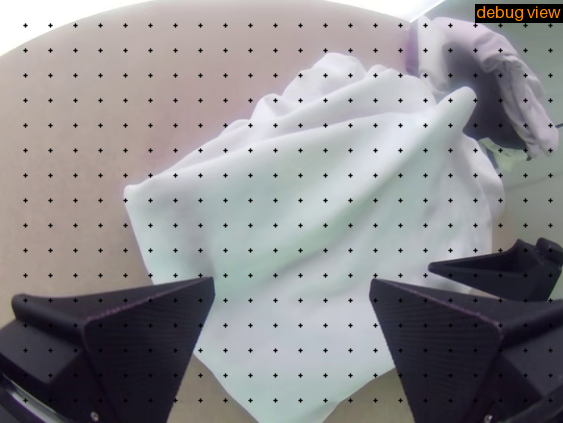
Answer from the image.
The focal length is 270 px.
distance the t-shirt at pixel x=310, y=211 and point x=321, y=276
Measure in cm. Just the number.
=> 3.6
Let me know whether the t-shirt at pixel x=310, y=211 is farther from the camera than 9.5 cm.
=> Yep
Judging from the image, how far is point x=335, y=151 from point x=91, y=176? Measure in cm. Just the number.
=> 14.0
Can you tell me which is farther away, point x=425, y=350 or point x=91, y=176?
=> point x=91, y=176
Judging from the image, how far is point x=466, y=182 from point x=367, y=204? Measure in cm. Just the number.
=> 11.2
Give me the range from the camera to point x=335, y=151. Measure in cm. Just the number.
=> 13.4
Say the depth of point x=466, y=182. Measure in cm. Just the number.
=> 18.2
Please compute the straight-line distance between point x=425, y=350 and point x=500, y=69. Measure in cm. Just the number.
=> 42.8
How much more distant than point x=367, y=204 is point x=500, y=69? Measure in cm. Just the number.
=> 11.8
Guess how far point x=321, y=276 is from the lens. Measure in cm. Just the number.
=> 14.1
